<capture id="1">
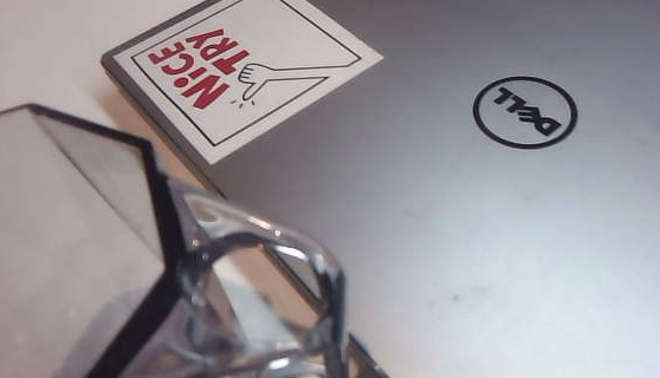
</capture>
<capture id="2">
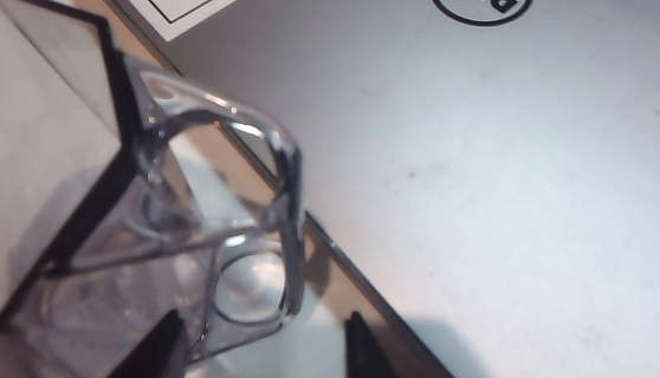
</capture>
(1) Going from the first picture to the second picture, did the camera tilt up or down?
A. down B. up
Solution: A. down
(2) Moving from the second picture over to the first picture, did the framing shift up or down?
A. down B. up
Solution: B. up
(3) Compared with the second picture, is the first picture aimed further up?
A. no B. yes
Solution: B. yes
